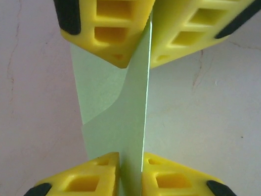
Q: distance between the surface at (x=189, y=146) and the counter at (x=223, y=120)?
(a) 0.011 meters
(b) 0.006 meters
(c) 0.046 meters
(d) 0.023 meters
d
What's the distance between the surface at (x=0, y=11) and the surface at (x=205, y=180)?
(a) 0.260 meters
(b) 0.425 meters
a
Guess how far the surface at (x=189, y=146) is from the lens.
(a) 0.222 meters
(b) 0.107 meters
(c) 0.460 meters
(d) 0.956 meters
b
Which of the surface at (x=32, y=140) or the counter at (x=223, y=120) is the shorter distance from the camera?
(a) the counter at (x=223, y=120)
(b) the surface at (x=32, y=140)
a
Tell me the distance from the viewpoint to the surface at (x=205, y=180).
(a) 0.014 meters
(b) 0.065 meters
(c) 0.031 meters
b
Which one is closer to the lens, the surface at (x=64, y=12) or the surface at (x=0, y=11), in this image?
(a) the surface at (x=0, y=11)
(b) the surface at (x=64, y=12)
b
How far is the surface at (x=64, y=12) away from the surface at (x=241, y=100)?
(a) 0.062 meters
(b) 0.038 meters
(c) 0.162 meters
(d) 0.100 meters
d
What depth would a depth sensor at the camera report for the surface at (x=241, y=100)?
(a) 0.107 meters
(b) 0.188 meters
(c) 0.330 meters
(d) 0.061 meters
a
